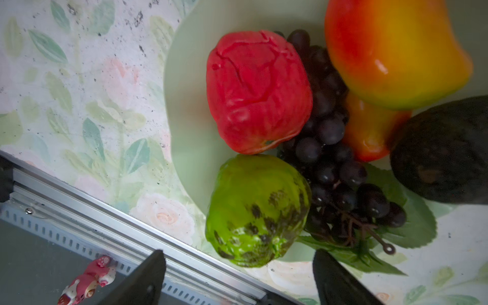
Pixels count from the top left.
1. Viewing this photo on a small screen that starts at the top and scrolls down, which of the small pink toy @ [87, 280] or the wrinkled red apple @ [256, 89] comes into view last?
The small pink toy
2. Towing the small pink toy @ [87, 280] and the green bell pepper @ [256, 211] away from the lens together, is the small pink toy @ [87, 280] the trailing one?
No
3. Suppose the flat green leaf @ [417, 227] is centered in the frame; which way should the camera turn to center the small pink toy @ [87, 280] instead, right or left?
Left
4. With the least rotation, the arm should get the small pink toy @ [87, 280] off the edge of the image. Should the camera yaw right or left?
Right
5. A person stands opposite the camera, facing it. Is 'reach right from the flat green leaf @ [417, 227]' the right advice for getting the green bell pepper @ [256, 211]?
Yes
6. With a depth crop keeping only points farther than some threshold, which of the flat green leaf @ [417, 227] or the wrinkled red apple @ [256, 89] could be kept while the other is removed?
The flat green leaf
